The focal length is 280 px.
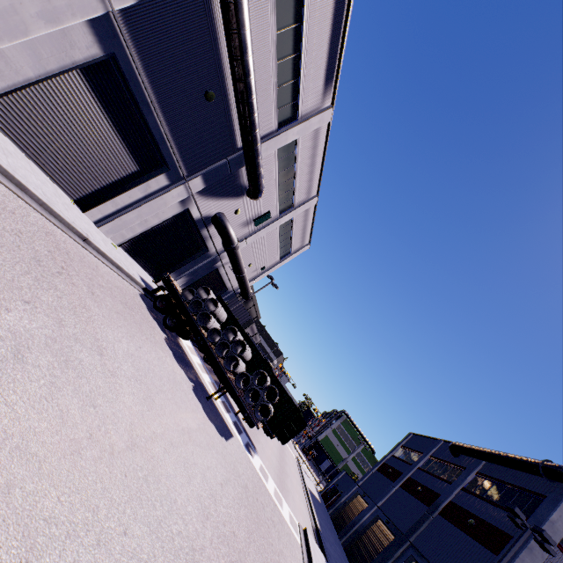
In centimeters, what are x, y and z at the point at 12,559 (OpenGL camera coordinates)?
(-264, -274, -277)

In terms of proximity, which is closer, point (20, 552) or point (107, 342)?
point (20, 552)

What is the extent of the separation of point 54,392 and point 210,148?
42.5ft

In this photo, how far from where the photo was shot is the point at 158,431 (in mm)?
7270

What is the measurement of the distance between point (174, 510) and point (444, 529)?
24.0 meters

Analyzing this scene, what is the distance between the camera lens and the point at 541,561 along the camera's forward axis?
14.9 meters

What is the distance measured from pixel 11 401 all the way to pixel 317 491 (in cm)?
4612

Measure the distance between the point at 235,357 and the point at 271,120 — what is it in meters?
13.1

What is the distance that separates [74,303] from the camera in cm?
731

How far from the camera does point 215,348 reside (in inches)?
584

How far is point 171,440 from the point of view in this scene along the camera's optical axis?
761 cm

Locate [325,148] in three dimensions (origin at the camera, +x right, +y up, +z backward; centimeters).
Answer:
(309, 945, -1995)

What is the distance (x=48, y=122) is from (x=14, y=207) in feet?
14.4

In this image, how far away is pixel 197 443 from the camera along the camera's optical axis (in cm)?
925

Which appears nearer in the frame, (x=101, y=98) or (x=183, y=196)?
(x=101, y=98)

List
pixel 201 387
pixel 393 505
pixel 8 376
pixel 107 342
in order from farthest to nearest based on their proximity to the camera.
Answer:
pixel 393 505 > pixel 201 387 > pixel 107 342 > pixel 8 376

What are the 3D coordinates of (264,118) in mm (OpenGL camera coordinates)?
(-910, 8659, -14938)

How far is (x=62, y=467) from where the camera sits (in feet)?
12.9

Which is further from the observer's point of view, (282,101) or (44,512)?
(282,101)

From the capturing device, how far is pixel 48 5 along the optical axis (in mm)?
7555

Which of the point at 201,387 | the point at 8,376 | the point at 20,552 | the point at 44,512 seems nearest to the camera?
the point at 20,552

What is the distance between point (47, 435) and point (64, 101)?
10.9 m

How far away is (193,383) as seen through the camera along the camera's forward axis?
44.3 ft
